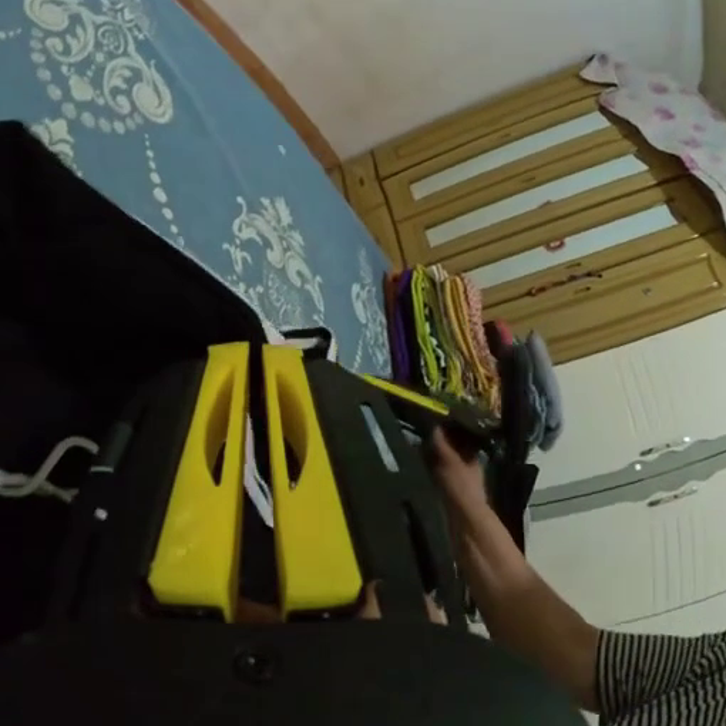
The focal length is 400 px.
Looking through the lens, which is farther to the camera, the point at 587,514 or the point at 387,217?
the point at 387,217

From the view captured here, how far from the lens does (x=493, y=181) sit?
7.187 ft

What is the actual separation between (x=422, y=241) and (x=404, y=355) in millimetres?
1479

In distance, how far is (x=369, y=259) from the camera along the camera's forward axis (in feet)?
3.422

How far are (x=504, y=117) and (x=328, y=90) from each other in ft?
3.712

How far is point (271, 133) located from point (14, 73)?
51.5cm

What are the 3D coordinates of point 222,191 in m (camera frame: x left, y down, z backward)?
(0.176, -0.230, -0.478)

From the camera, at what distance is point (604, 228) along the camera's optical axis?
185.5cm

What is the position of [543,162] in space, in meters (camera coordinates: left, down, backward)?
(-1.094, -1.115, -2.087)

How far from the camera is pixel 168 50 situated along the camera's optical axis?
42.8cm

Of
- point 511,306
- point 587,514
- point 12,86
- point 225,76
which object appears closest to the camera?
point 12,86

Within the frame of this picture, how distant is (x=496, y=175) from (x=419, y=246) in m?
0.643

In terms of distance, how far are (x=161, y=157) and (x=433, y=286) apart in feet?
2.566

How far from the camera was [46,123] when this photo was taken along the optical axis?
0.237 m

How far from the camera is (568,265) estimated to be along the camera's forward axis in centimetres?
188.1

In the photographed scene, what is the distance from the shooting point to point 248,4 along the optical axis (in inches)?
61.55

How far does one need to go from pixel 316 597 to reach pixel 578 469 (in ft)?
5.805

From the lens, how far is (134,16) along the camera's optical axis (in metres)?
0.369

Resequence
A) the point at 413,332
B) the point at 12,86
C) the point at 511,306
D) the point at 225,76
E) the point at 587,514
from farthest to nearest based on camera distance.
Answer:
the point at 511,306 → the point at 587,514 → the point at 413,332 → the point at 225,76 → the point at 12,86

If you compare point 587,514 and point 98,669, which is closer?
point 98,669

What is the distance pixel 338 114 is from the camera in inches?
92.36

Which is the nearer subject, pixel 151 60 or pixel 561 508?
pixel 151 60

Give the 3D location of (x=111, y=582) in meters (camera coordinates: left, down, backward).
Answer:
(0.040, 0.038, -0.052)
